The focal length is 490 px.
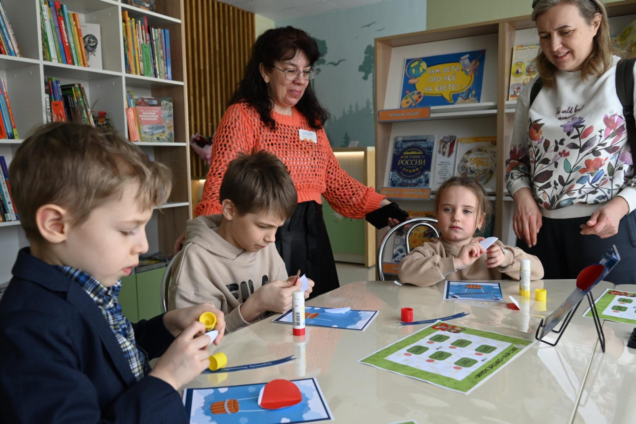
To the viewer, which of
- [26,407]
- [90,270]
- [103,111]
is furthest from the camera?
[103,111]

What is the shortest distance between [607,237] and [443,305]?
2.55 feet

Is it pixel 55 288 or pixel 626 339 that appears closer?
pixel 55 288

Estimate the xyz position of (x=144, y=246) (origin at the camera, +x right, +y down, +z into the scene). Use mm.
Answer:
(-300, 60, 847)

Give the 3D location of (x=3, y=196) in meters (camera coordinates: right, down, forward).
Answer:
(-1.73, -0.09, 2.70)

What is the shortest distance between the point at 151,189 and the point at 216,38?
5.74m

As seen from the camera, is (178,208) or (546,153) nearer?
(546,153)

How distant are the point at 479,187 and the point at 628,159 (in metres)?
0.55

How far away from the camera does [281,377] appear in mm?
958

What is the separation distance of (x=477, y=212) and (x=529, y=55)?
137 centimetres

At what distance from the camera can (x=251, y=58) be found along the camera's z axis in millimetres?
2029

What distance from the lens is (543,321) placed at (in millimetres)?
1163

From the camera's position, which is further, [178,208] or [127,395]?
[178,208]

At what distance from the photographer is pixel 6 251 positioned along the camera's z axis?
9.57 feet

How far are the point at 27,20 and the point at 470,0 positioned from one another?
395 centimetres

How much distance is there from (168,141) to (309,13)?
3964 millimetres

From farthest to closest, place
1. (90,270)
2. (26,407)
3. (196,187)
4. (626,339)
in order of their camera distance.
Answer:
(196,187) > (626,339) > (90,270) > (26,407)

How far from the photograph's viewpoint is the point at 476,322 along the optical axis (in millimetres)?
1287

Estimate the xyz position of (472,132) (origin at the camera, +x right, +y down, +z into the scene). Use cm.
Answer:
(101, -52, 320)

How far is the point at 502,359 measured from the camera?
1.03m

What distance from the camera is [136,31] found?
3260 millimetres

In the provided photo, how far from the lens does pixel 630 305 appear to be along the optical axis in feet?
4.64

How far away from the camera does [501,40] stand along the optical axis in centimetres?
288
